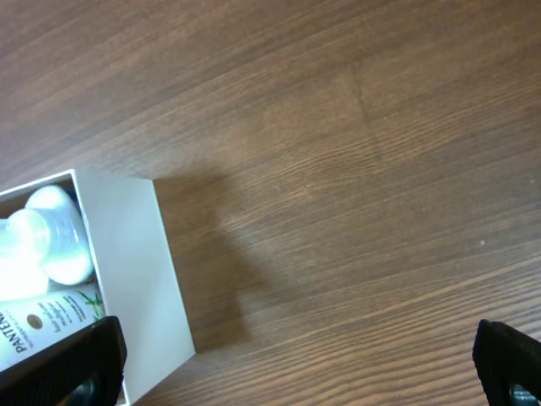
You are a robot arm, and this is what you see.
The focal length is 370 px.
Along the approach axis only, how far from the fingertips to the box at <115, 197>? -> Approximately 215 mm.
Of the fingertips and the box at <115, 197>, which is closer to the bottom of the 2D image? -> The fingertips.
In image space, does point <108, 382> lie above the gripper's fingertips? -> No.
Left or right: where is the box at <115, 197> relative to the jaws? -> Left.
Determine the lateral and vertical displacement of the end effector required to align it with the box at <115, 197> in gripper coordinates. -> Left: 169 mm, down: 57 mm.
